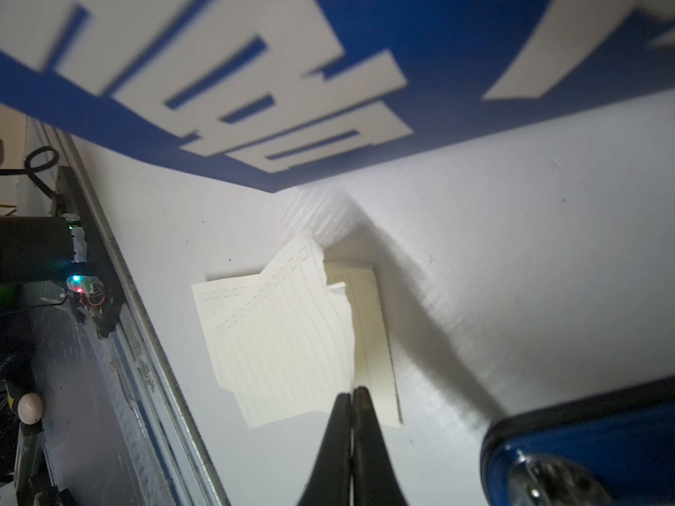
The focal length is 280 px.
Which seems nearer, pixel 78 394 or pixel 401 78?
pixel 401 78

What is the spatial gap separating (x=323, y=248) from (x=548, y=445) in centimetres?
10.5

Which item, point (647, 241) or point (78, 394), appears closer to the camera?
point (647, 241)

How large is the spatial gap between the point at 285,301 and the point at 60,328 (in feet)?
1.598

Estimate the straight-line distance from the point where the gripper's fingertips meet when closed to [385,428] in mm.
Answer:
42

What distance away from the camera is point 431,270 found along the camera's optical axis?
0.109m

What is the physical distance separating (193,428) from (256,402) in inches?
3.86

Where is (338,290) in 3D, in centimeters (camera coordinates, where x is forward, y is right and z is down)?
(13.0, 0.1, 1.6)

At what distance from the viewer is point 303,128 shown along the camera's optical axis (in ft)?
0.267

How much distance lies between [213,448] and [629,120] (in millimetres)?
278

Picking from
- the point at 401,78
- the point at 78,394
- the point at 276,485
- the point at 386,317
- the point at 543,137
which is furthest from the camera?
the point at 78,394

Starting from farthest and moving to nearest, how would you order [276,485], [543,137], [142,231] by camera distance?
[142,231]
[276,485]
[543,137]

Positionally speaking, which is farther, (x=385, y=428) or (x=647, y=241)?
(x=385, y=428)

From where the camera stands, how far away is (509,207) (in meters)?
0.092

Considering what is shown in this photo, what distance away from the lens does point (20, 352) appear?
0.536 m

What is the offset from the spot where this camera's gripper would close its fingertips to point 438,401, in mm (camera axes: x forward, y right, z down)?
(16, 36, 6)

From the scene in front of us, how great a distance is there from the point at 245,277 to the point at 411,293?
103 mm

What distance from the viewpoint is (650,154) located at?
72 mm

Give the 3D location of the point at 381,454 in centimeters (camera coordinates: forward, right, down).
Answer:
(6.9, 1.1, 4.6)

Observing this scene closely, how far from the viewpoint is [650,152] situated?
0.236 feet

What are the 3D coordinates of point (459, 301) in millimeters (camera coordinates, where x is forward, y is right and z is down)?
(104, 46, 17)

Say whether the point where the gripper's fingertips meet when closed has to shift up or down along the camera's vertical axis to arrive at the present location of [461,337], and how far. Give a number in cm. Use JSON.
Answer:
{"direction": "up", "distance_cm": 2.0}

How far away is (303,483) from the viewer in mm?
160

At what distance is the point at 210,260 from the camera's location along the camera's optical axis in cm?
19.9

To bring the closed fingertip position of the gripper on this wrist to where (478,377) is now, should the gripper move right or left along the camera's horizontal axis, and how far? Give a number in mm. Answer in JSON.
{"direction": "right", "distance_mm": 48}

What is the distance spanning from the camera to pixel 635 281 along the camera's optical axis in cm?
7.6

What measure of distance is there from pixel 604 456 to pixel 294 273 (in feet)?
0.417
